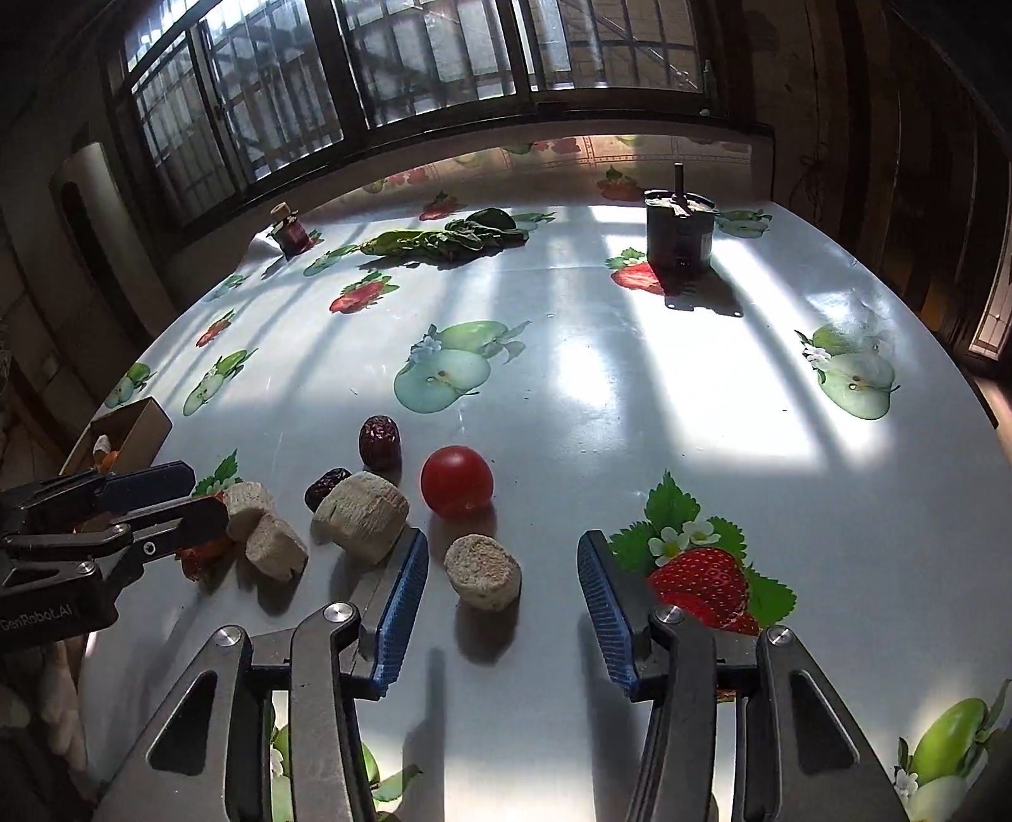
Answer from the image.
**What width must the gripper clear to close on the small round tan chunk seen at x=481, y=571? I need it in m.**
0.030 metres.

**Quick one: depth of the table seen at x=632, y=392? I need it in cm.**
19.6 centimetres.

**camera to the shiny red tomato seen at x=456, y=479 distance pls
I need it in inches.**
5.9 inches.

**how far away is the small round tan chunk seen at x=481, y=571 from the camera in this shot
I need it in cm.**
12.4 centimetres.

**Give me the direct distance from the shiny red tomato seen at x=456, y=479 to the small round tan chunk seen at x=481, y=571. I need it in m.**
0.040 metres.

